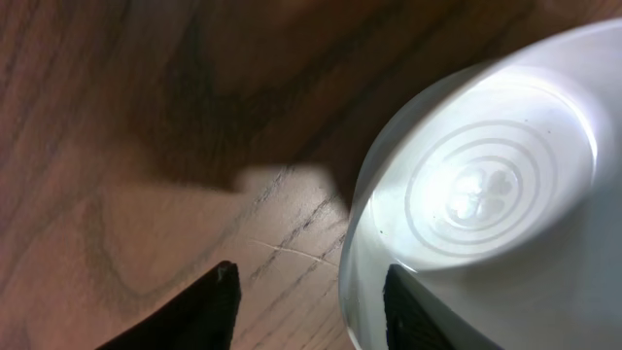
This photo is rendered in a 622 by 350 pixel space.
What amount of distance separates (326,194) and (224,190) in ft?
0.127

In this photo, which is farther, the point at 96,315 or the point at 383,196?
the point at 96,315

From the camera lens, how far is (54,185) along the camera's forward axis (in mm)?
118

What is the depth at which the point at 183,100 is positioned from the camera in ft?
0.353

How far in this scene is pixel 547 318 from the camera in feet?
0.406

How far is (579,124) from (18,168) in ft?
0.671

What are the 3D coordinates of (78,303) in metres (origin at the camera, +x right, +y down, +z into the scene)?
(-0.103, 0.058, 0.140)

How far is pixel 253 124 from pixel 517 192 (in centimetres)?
10.4

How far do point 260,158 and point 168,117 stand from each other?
35mm

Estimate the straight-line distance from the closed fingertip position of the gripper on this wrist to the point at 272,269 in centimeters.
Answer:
4.4

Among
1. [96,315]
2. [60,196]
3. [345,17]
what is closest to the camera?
[345,17]

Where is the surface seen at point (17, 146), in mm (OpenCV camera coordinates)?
(-105, -10, 112)

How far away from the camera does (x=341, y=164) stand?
0.118 metres

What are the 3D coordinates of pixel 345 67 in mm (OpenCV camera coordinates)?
(12, -35, 105)

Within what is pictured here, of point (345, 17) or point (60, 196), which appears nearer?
point (345, 17)

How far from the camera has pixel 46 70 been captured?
103 mm

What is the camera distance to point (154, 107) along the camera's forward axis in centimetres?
10.8

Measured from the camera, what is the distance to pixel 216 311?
86mm

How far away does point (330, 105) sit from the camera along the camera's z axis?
0.358 ft

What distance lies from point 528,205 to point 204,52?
0.133m

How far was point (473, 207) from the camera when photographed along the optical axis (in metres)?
0.123

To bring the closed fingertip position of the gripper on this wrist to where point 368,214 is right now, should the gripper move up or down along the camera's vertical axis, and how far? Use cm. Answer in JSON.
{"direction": "up", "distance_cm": 1.9}

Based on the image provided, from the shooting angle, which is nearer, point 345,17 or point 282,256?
point 345,17

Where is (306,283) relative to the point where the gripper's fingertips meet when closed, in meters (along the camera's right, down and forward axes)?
(0.000, 0.013, 0.044)

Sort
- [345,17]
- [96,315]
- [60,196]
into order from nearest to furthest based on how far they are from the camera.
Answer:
[345,17] < [60,196] < [96,315]

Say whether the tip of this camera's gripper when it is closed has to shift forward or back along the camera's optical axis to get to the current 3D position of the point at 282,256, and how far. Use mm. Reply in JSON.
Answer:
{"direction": "forward", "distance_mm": 38}

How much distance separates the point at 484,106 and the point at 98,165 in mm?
141
